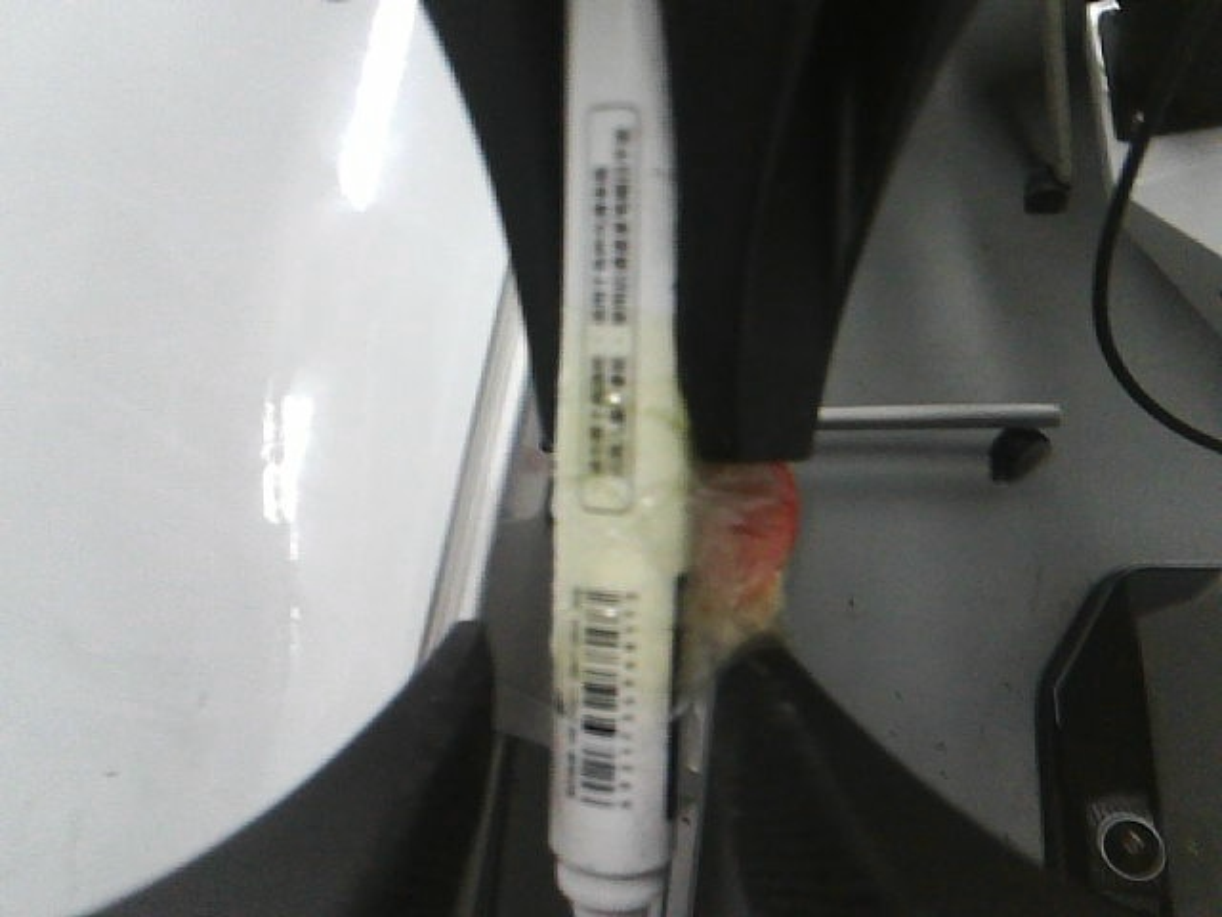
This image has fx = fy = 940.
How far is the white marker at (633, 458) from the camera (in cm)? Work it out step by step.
Real span: about 1.5 cm
Edge pixels: (557, 457), (686, 459)
Span in the image = sqrt((686 - 557)^2 + (459 - 457)^2) = 129 px
Distance from the camera = focal length * real span / span in the image = 940 * 1.5 / 129 = 10.9 cm
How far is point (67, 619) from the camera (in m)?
0.296
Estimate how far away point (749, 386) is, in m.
0.104
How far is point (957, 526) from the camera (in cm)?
118.1
